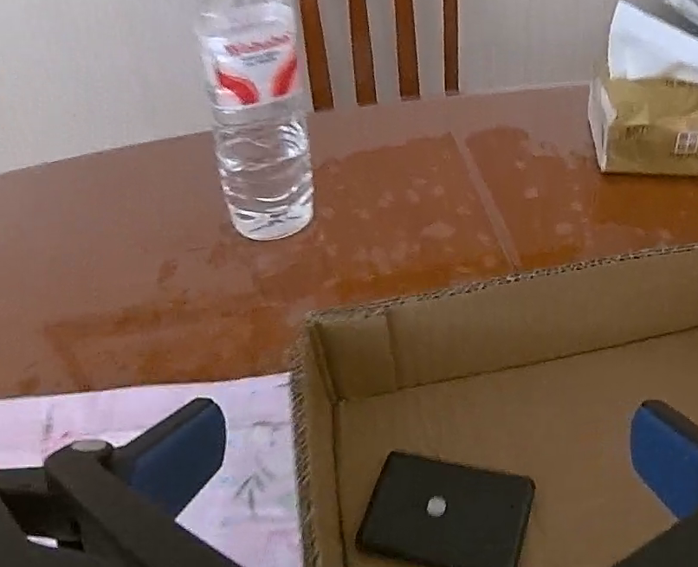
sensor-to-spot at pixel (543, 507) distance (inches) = 10
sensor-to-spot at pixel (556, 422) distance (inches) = 12
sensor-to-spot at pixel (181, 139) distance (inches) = 22
